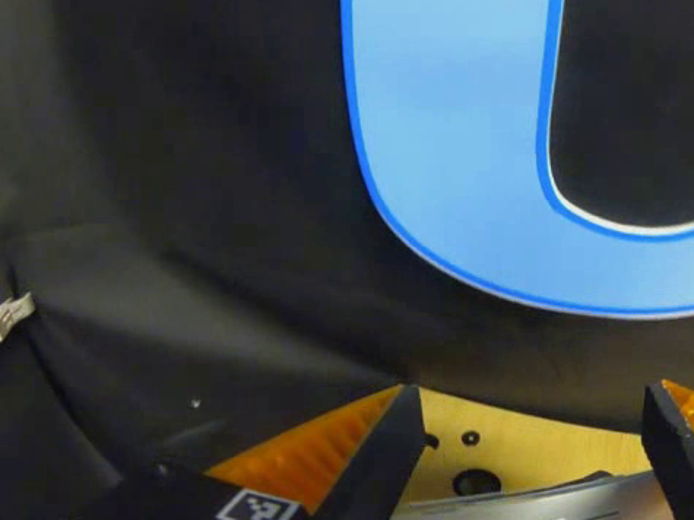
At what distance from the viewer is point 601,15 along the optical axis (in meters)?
0.155

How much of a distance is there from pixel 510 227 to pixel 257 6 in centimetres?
21.8

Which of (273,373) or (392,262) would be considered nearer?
(392,262)

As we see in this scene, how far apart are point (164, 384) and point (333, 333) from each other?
294mm

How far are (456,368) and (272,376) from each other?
0.884 ft

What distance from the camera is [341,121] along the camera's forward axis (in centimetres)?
27.1

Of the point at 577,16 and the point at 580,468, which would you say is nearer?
the point at 577,16

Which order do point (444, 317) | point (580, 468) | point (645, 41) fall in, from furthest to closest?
point (580, 468)
point (444, 317)
point (645, 41)

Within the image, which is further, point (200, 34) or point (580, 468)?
point (580, 468)

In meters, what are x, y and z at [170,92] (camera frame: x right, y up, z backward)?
(-0.154, 0.138, -0.340)

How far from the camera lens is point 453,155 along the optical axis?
24.4 centimetres

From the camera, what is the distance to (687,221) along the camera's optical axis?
0.199 meters

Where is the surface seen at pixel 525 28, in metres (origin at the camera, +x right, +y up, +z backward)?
(0.074, 0.121, -0.178)

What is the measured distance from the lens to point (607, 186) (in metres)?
0.212

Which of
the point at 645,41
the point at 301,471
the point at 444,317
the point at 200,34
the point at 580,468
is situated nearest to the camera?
the point at 301,471

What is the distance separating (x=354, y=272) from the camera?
365 millimetres

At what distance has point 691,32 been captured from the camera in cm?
13.7

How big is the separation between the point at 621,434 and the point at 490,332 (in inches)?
11.41

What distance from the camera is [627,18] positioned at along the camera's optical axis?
14.9 centimetres

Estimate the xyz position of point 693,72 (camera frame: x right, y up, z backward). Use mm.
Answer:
(147, 95, -148)

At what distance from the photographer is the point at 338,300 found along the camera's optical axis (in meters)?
0.408

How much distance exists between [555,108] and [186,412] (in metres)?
0.648

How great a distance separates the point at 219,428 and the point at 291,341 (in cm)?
25.7
